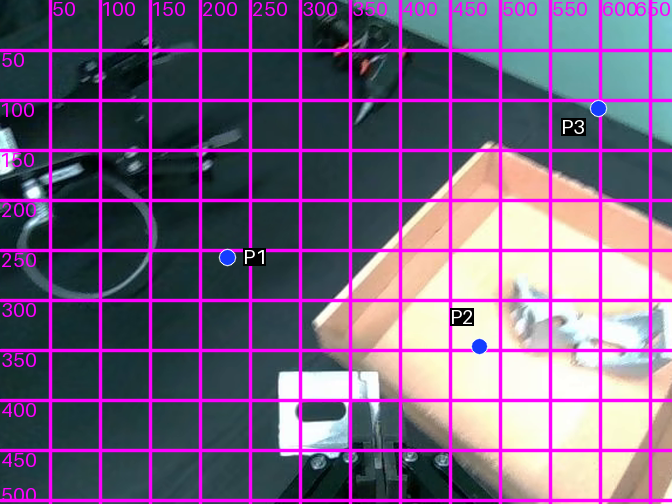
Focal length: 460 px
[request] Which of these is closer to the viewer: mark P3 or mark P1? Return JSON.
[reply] {"result": "mark P1"}
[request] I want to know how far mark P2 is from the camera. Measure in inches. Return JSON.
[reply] {"result_in": 12.0}
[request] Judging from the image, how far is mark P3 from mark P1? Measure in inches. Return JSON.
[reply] {"result_in": 25.1}
